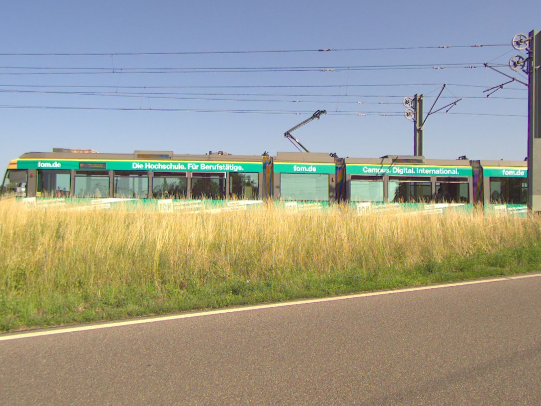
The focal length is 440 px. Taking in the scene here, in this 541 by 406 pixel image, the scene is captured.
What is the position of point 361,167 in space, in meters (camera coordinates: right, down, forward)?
(4.21, -1.60, 21.40)

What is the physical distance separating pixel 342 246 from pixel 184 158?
469 inches

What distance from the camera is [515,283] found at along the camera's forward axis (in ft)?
27.3

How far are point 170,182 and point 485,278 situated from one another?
16.7m

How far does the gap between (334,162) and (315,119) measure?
2433mm

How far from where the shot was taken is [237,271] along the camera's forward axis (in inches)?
331

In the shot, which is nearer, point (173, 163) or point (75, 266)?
point (75, 266)

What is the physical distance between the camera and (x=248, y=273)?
27.3 ft

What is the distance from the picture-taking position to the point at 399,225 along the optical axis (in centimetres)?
1154

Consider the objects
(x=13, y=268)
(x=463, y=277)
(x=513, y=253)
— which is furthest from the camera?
(x=513, y=253)

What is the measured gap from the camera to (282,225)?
10035 mm

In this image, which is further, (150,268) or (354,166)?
(354,166)

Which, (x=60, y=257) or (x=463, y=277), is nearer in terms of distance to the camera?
(x=60, y=257)

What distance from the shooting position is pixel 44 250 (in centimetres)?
682

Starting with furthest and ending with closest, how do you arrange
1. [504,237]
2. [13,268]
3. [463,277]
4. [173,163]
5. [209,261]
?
1. [173,163]
2. [504,237]
3. [463,277]
4. [209,261]
5. [13,268]

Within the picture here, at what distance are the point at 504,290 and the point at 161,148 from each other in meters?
16.2

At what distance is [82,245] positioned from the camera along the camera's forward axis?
8349 millimetres

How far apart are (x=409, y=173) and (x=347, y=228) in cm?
1391

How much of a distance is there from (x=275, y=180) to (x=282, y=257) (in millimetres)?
11863

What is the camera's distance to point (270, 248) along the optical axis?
30.6ft

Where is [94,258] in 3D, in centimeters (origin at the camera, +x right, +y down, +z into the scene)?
(-301, 92, 734)

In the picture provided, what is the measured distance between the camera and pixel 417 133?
26.2 m

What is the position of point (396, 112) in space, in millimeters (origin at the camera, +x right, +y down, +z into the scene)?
(7037, -4943, 25916)
